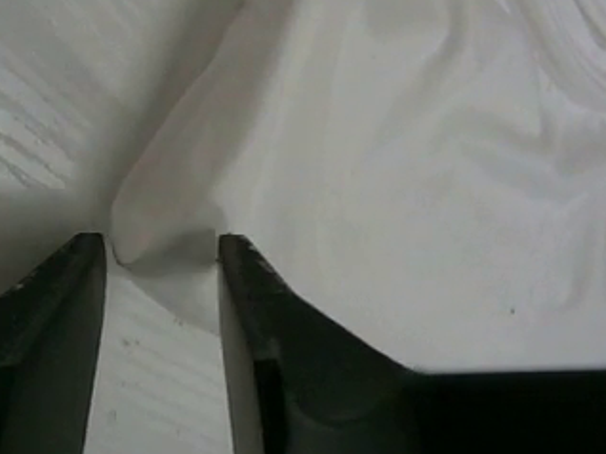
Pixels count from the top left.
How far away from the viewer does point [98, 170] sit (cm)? about 14.8 cm
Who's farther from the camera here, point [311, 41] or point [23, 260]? point [311, 41]
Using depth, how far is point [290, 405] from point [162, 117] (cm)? about 10.4 cm
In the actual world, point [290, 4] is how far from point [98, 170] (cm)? about 6.9 cm
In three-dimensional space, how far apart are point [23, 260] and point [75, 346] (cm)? about 2.4 cm
